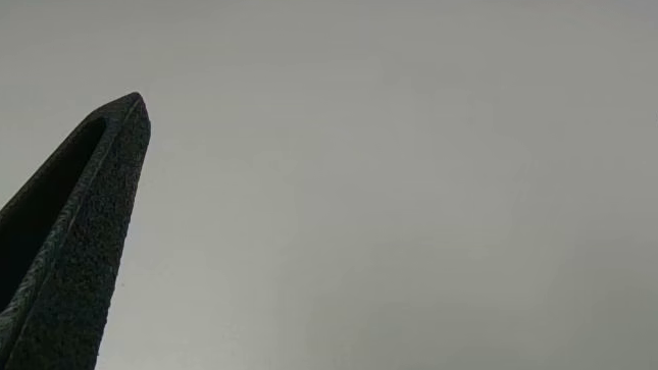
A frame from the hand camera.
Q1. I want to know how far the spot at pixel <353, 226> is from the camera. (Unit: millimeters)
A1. 277 millimeters

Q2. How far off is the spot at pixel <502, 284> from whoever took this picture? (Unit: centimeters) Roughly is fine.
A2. 25 centimeters

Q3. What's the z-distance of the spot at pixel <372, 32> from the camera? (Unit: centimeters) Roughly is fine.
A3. 38 centimeters

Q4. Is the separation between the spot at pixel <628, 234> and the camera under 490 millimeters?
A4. Yes

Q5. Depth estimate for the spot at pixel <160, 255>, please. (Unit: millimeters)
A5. 274 millimeters

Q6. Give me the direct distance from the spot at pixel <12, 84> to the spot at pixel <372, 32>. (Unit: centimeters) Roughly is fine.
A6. 20 centimeters

